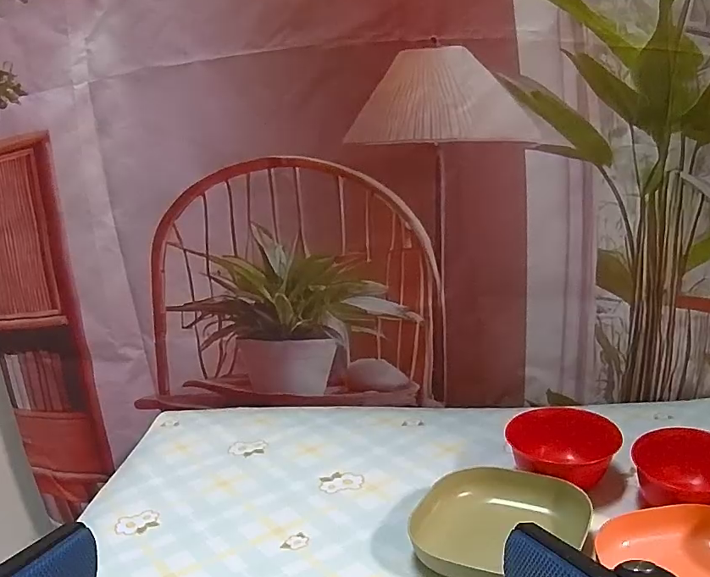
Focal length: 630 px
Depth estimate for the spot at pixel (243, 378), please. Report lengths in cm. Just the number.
93.5
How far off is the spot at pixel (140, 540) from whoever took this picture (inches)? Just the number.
22.1
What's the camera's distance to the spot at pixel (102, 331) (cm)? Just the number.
93.6
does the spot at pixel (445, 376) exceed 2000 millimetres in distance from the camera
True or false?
false
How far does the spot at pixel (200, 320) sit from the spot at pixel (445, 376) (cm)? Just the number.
36.8
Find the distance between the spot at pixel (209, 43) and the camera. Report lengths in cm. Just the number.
78.9
